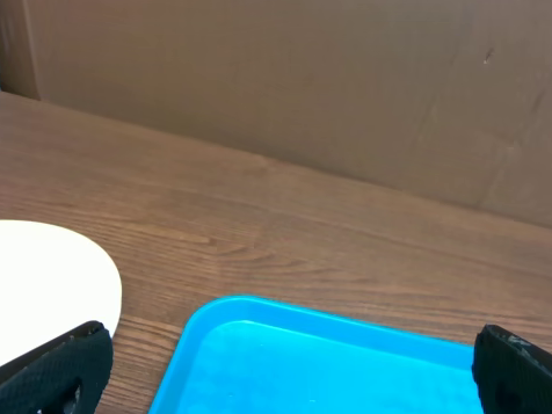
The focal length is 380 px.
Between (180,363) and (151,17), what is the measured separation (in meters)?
0.513

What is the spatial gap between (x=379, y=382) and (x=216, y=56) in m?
0.494

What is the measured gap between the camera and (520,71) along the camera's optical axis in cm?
50.8

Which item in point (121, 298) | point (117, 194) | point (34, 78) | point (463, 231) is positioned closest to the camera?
point (121, 298)

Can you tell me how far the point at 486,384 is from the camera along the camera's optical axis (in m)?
0.087

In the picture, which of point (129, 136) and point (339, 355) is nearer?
point (339, 355)

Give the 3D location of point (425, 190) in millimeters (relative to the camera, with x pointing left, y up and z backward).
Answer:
(-252, 27, -624)

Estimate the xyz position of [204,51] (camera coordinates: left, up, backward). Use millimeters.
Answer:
(107, 235, -574)

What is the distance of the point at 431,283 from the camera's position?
41.8 centimetres

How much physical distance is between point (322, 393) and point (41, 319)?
208 millimetres

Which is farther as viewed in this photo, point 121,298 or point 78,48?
point 78,48

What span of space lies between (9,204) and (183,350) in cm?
26.2

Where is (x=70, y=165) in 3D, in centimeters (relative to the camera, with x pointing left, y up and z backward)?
(25.6, 5.2, -47.9)

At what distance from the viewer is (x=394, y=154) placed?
1.968ft

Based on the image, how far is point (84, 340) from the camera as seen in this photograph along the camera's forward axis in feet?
0.282

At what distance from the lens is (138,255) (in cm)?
36.4

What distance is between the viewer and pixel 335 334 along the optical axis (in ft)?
1.035

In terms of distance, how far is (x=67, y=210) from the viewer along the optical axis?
1.315 feet

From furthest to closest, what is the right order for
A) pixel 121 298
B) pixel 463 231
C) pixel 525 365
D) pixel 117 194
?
pixel 463 231, pixel 117 194, pixel 121 298, pixel 525 365

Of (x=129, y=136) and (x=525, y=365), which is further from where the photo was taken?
(x=129, y=136)

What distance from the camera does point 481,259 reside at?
0.486 meters

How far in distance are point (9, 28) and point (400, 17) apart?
2.044 feet

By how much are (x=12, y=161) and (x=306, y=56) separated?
0.406m
